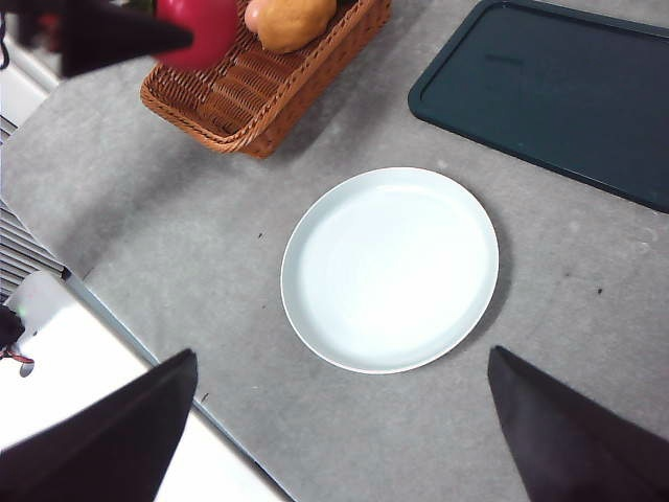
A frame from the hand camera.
The plate: how wide? Reply in plain English.
The plate has a width of 18.5 centimetres.
Report the point-to-point distance between the basket at pixel (267,85) and the plate at pixel (389,268). Reply in plain English.
distance from the basket to the plate is roughly 28.4 centimetres
